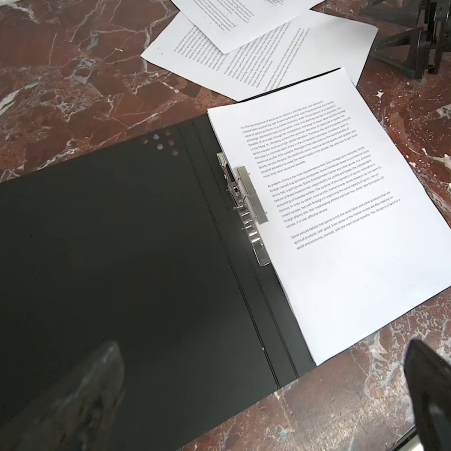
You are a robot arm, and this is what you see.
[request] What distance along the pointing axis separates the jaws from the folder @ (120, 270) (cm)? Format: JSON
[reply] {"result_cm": 17.7}
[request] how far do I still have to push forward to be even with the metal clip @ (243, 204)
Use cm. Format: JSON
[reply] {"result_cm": 23.5}
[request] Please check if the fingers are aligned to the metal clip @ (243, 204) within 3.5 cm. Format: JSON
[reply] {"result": false}
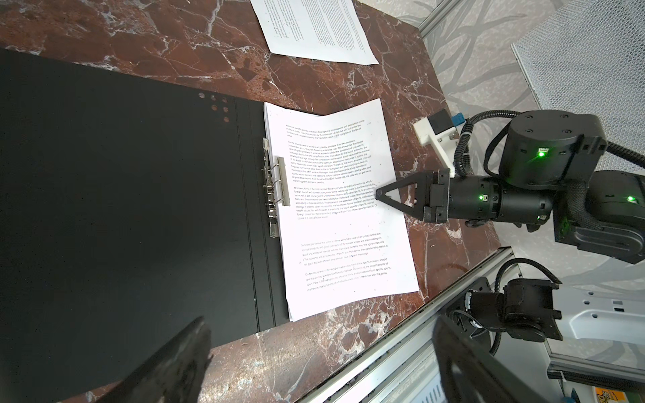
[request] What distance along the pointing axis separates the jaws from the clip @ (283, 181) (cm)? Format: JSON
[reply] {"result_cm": 23.5}
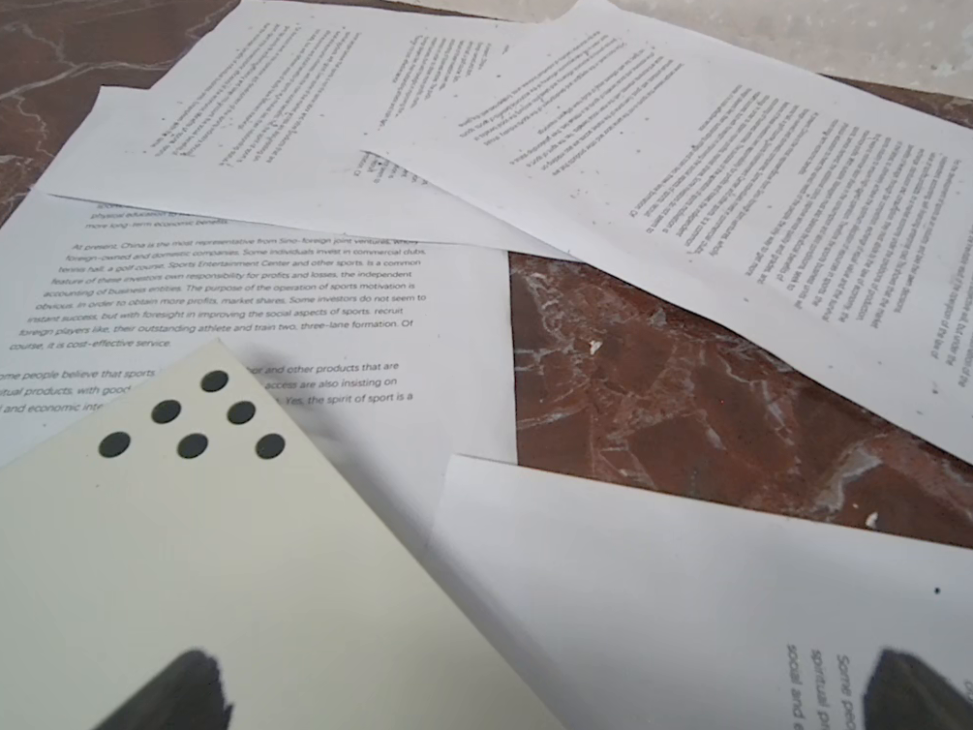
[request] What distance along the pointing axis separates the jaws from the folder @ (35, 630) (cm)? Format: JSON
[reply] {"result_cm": 5.3}
